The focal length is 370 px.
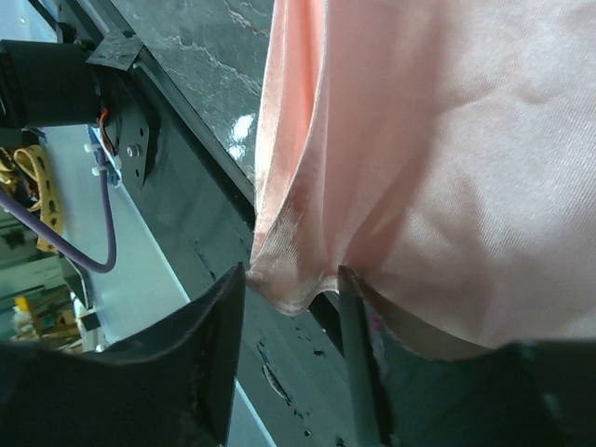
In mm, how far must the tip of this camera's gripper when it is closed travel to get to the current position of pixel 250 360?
116

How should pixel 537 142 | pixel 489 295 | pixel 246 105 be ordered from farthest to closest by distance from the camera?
1. pixel 246 105
2. pixel 489 295
3. pixel 537 142

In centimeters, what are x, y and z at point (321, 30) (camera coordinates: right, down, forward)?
(0.8, -6.5, 12.0)

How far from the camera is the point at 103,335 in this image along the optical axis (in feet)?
2.054

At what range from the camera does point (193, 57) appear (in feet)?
0.671

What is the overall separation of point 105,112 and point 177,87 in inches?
3.85

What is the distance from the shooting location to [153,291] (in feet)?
1.182

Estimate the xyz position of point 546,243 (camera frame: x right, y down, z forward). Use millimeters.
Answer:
(68, 5, 97)

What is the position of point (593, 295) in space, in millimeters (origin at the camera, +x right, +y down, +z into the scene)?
(77, 18, 93)

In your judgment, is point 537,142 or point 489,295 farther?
point 489,295

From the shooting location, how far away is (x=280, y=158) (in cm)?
13.9

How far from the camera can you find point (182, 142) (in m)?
0.239

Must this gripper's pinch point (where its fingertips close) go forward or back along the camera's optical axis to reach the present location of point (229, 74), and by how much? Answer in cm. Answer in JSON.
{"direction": "forward", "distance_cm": 3.5}

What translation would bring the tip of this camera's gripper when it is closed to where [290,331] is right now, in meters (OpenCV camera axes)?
(-0.001, 0.038, 0.051)

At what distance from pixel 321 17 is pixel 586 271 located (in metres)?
0.108

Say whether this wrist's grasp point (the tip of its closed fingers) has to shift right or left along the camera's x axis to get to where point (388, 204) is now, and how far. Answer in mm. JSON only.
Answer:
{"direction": "right", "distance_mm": 35}

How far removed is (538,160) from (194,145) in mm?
193

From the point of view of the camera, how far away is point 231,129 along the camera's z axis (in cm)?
19.5

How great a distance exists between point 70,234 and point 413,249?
2.140 ft

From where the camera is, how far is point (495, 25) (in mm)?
92

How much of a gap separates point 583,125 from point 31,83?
1.041 feet

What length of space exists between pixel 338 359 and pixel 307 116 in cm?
11.5

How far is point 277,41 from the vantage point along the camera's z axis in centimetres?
13.5

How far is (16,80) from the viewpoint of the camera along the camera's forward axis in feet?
0.822

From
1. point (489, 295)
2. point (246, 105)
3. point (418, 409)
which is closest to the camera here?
point (418, 409)

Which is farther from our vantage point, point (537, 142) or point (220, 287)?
point (220, 287)

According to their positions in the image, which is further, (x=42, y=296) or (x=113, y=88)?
(x=42, y=296)
